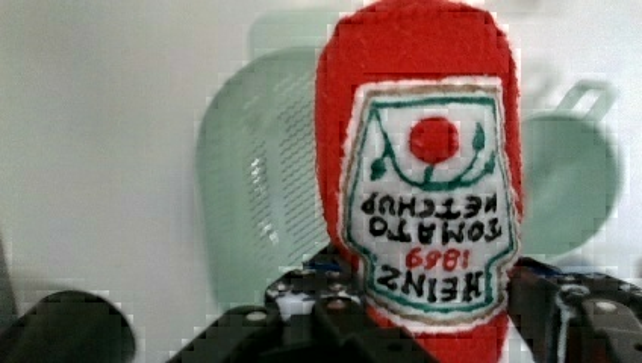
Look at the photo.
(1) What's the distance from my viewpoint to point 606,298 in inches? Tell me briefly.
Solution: Roughly 4.6 inches from the viewpoint.
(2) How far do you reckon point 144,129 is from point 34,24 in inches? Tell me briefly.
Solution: ~4.6 inches
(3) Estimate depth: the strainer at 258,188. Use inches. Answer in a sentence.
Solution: It's roughly 15.5 inches from the lens.
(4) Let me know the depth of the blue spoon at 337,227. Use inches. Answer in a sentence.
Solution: There isn't a blue spoon in this view.
